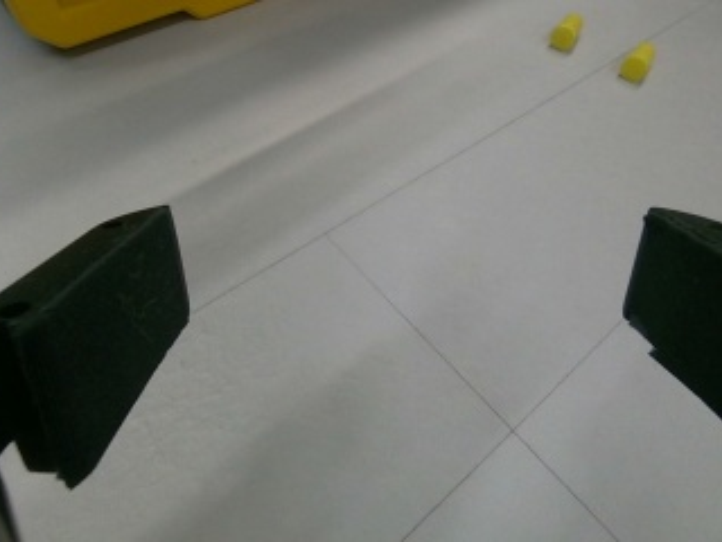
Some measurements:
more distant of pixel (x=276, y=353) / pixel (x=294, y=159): pixel (x=294, y=159)
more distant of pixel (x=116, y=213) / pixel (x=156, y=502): pixel (x=116, y=213)
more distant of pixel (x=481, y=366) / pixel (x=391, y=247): pixel (x=391, y=247)
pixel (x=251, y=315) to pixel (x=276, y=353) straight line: 1.6 cm
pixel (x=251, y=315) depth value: 16.1 cm
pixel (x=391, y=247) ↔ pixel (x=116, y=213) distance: 10.1 cm
